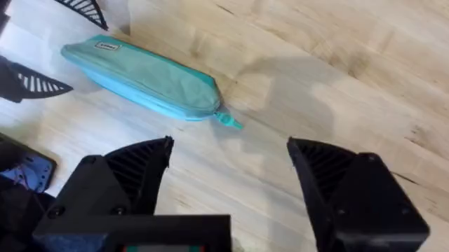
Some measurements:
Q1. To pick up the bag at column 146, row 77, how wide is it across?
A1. 8.0 centimeters

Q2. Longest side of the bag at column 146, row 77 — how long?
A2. 26.6 centimeters

